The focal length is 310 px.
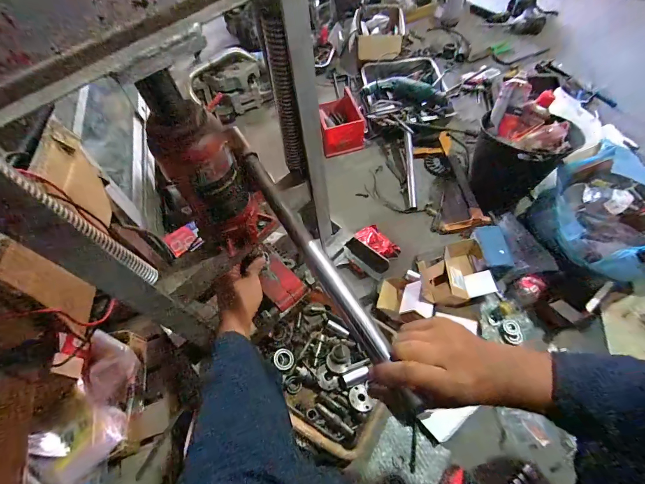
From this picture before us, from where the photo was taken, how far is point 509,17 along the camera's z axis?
147.0 cm

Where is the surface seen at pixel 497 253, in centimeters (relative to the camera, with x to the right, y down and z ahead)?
(43.0, 2.9, 76.6)

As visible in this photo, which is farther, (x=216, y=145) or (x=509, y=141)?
(x=509, y=141)

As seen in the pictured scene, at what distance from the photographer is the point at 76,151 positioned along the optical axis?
43.2 cm

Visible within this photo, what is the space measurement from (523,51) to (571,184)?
94.6 centimetres

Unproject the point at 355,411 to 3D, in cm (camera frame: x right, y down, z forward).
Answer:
(7.0, 35.9, 66.0)

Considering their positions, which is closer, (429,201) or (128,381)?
(128,381)

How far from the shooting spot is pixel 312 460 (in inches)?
24.31

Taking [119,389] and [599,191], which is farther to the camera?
[599,191]

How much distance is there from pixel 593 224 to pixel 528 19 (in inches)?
50.46

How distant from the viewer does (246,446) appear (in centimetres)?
59.9

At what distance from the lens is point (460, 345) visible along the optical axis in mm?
287

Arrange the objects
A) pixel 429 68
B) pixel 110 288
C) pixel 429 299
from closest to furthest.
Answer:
pixel 110 288 < pixel 429 299 < pixel 429 68

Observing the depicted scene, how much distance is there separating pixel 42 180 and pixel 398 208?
2.668ft

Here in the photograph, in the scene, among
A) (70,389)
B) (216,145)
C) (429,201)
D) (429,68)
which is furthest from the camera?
(429,68)

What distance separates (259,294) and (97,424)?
34.1 centimetres

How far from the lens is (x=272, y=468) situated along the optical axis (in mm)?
590

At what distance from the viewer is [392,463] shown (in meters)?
0.624

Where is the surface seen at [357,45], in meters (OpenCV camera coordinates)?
(0.146, -0.817, 1.294)

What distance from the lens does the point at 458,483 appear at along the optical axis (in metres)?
0.548

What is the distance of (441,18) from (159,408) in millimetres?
1866

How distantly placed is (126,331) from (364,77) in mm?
1167

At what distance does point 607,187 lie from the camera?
2.049 ft
